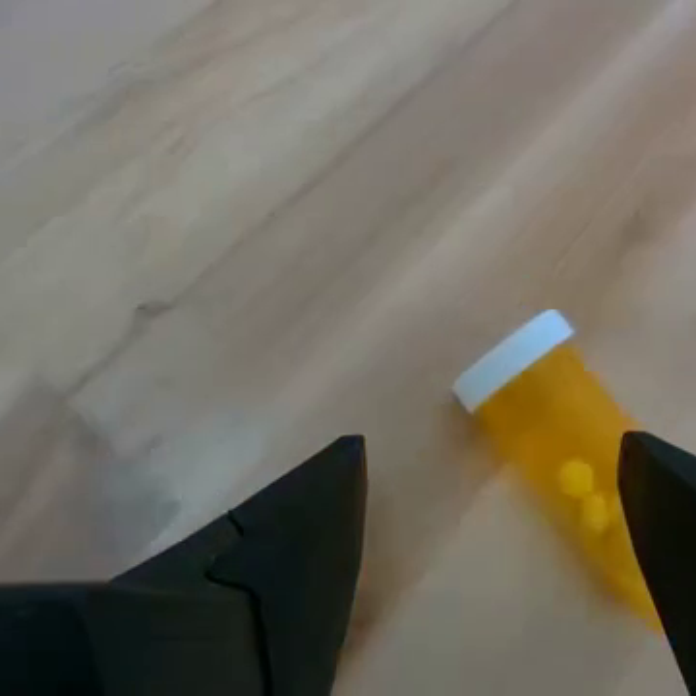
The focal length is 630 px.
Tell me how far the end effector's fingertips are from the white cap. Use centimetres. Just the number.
3.5
